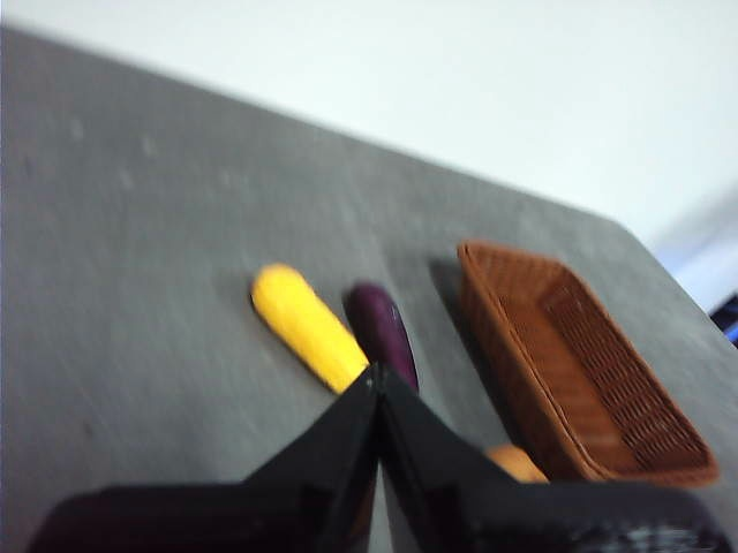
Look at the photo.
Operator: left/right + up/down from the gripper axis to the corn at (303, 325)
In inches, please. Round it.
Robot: 2 in to the left / 4 in down
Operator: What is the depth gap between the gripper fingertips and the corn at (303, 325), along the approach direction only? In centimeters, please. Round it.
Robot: 25 cm
